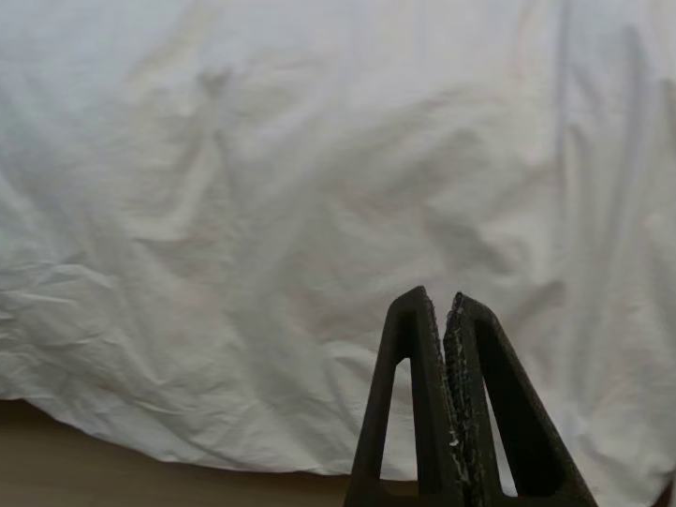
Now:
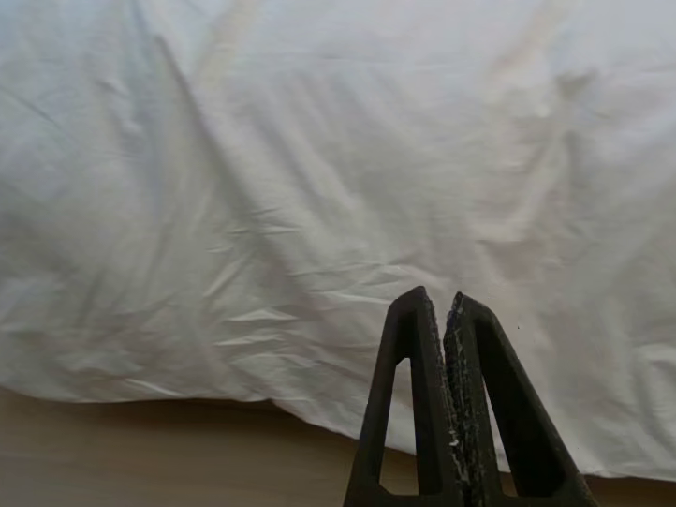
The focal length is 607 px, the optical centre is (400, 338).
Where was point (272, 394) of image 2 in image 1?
[20, 392]
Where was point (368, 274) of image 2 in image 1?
[43, 273]
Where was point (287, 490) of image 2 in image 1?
[90, 487]
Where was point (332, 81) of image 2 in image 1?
out of view
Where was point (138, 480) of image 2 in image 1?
out of view
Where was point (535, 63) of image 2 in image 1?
[179, 62]
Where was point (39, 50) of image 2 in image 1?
out of view
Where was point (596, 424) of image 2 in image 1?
[301, 422]
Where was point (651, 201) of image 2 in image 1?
[294, 199]
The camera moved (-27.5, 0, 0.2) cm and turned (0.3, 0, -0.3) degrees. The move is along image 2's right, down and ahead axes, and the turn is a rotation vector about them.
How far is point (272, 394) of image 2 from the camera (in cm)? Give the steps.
Match in image 1: (20, 392)
Lens distortion: small
Corrected for the turn = (20, 392) rotated by (-0.3, 0, 0.3) degrees = (20, 393)
Disparity in x = 20 - 272 = -252 px
Pixels from centre = 20 - 400 = -380 px
Depth = (focal length * move right - pixels from centre * move ahead) / disparity = (607 * (-27.5) - (-380) * 0.2) / (-252) = (-16692.5 - (-76)) / (-252) = -16616.5 / (-252) = 65.9 cm
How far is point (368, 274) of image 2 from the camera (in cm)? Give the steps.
Match in image 1: (43, 273)
Lens distortion: small
Corrected for the turn = (43, 273) rotated by (-0.3, 0, 0.3) degrees = (44, 274)
Disparity in x = 44 - 368 = -324 px
Pixels from centre = 44 - 400 = -356 px
Depth = (focal length * move right - pixels from centre * move ahead) / disparity = (607 * (-27.5) - (-356) * 0.2) / (-324) = (-16692.5 - (-71.2)) / (-324) = -16621.3 / (-324) = 51.3 cm
